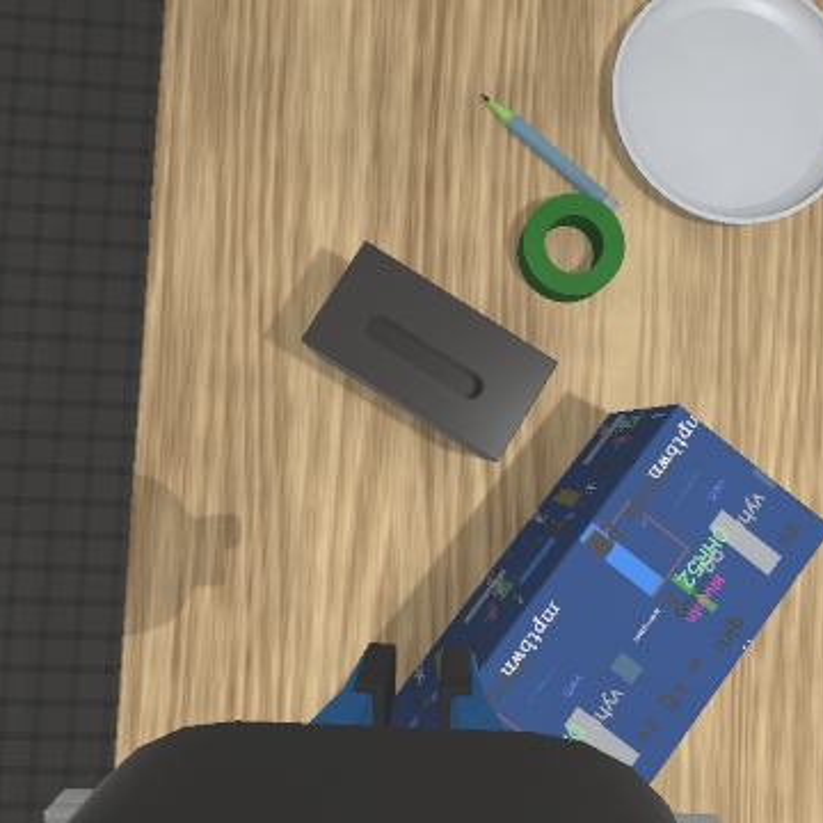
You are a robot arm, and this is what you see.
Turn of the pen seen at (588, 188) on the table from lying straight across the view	40 degrees
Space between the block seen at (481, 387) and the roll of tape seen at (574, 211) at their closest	4.1 centimeters
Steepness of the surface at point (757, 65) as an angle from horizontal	0 degrees
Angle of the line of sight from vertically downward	3 degrees
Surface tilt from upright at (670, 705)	90 degrees
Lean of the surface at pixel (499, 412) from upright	90 degrees
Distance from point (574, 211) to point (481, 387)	11.7 centimeters
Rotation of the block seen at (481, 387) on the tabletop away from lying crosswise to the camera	32 degrees
